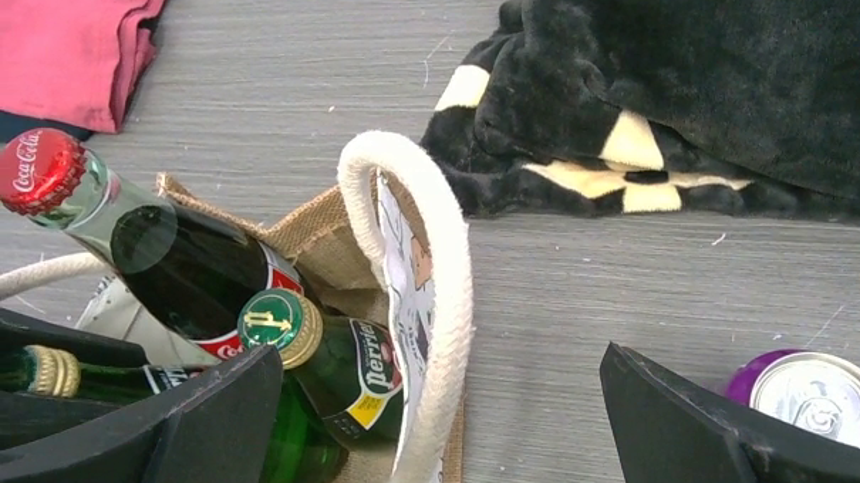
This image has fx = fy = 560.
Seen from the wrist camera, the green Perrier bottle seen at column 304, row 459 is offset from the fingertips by 7.1 centimeters to the left.
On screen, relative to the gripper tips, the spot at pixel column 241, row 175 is higher.
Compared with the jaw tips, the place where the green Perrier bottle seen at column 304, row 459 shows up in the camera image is lower.
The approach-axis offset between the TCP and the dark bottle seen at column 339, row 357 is 4.4 centimeters.
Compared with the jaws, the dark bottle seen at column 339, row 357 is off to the left.
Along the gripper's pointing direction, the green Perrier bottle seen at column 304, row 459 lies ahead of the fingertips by 3.5 centimeters.
